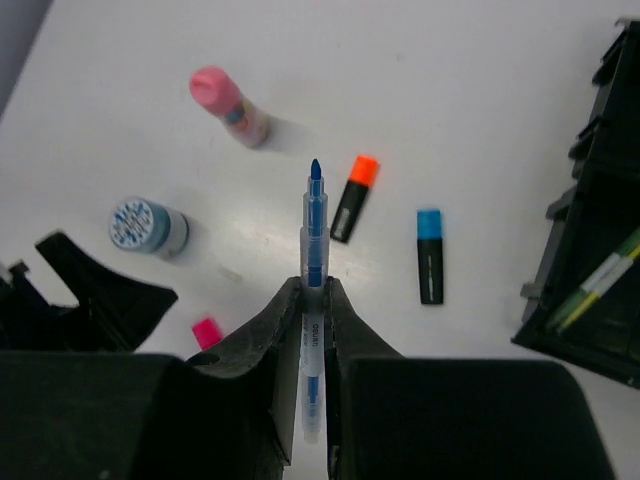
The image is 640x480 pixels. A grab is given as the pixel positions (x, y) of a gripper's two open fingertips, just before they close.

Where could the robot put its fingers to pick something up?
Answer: [[192, 340], [224, 321]]

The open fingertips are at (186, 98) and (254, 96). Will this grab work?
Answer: Yes

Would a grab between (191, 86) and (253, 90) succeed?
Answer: Yes

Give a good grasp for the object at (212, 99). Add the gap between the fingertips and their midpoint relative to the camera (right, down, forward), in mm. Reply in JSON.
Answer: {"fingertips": [[198, 117], [241, 75]], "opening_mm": 63, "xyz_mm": [-116, -149, 415]}

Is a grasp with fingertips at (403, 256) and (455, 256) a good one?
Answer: Yes

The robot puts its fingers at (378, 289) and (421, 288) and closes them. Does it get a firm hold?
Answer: No

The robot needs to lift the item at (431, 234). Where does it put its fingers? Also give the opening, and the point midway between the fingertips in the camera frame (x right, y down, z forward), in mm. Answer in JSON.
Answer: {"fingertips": [[408, 258], [451, 257]], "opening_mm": 48, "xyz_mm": [113, 24, 438]}

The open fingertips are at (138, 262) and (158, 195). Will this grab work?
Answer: Yes

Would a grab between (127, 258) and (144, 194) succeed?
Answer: Yes

